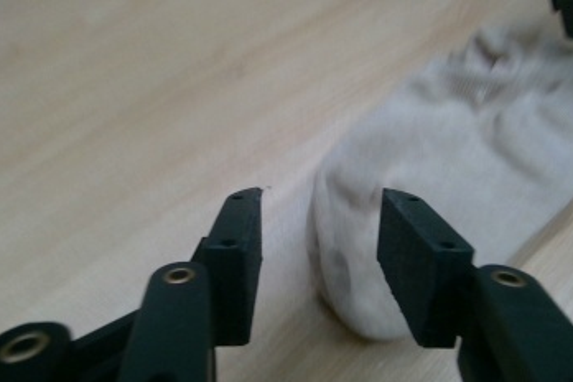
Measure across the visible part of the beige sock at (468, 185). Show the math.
Real size ≈ 8.8 cm
Opposite edges: (390, 95), (521, 245)
Size in pixels = √((521 − 390)² + (245 − 95)²) = 199 px
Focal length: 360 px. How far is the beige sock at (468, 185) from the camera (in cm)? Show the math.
Distance from the camera = focal length × real size ÷ size in pixels = 360 × 8.8 ÷ 199 = 15.9 cm
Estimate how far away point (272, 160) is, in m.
0.162
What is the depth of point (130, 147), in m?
0.170
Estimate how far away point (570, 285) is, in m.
0.129
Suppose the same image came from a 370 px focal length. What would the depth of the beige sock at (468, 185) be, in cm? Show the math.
Distance from the camera = focal length × real size ÷ size in pixels = 370 × 8.8 ÷ 199 = 16.4 cm
